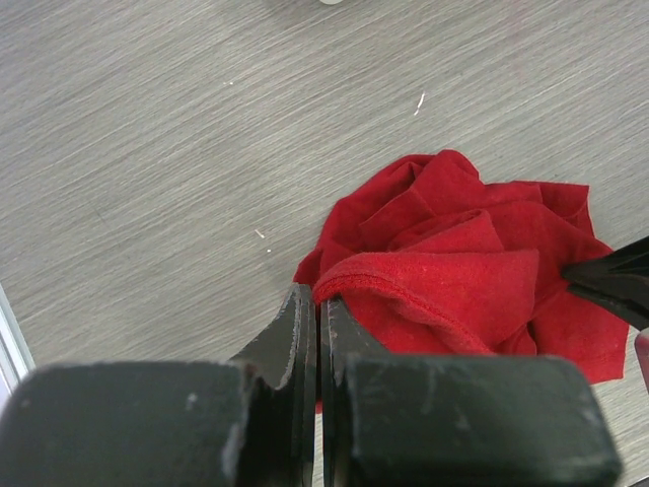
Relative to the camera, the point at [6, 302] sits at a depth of 371mm.
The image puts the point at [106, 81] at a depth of 379mm.
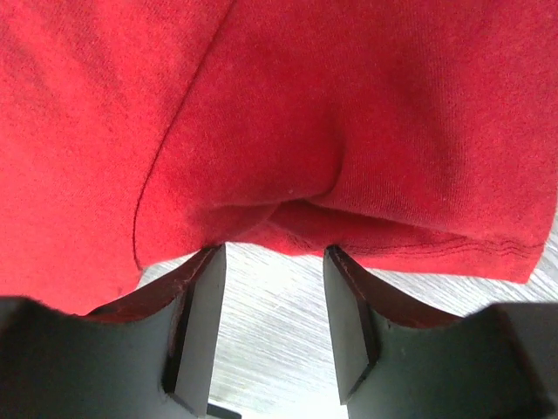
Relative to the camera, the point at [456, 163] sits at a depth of 106mm.
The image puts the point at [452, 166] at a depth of 107mm.
